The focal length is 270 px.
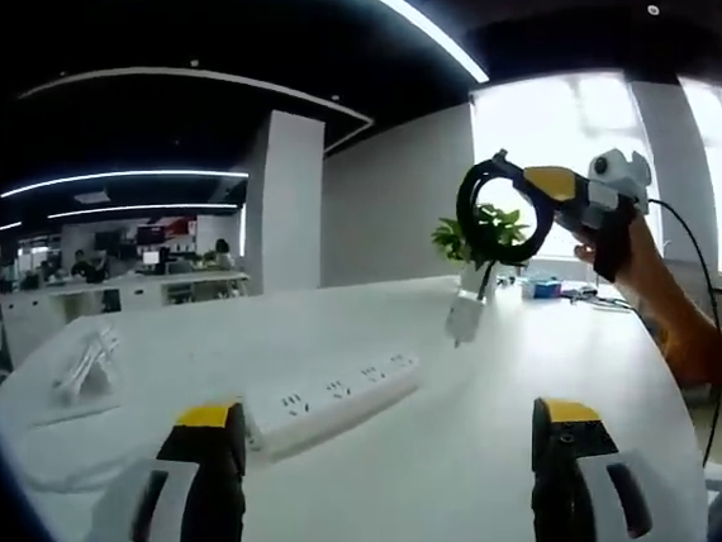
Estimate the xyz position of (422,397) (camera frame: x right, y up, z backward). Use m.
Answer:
(0.061, -0.129, -0.247)

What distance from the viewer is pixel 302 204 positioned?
9.438ft

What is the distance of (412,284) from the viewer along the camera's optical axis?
3.964ft

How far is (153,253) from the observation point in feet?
11.363

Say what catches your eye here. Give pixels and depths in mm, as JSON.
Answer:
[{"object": "small white charger", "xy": [465, 317], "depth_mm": 259}, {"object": "green potted plant", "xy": [478, 233], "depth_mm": 247}]

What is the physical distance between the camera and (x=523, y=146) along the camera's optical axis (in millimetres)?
1807

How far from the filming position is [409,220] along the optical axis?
2686 mm

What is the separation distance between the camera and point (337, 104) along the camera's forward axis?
8.271 feet

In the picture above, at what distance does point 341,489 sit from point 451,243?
3.074 ft

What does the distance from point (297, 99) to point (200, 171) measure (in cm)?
237.1

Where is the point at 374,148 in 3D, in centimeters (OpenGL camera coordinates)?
(13.8, 145.9, -296.8)

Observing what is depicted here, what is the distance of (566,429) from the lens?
0.197 ft

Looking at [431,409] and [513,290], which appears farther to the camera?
[513,290]

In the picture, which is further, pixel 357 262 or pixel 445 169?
pixel 357 262

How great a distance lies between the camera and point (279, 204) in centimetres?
272.4

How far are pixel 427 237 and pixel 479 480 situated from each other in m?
2.536

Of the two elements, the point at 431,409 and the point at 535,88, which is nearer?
the point at 431,409

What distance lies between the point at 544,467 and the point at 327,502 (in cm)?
13.0
